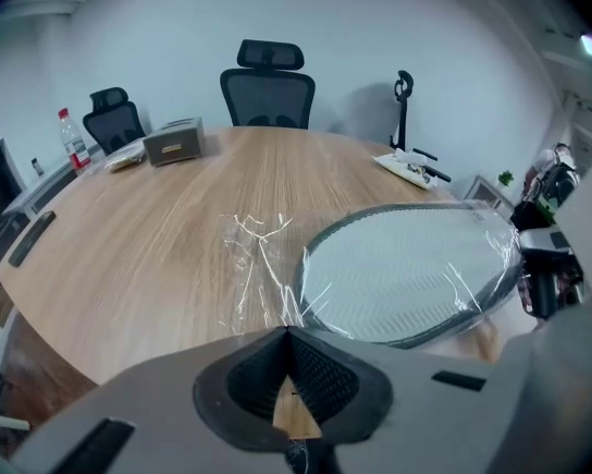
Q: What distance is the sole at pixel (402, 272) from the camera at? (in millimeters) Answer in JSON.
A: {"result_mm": 156}
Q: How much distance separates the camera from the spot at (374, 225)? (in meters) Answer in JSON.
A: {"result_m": 0.200}
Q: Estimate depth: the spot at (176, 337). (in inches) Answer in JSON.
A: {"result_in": 3.5}
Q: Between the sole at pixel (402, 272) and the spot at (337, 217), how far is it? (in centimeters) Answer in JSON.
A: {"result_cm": 10.0}
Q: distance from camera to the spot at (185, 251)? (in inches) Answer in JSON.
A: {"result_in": 5.6}
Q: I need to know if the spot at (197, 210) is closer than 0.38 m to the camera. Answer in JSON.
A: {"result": true}
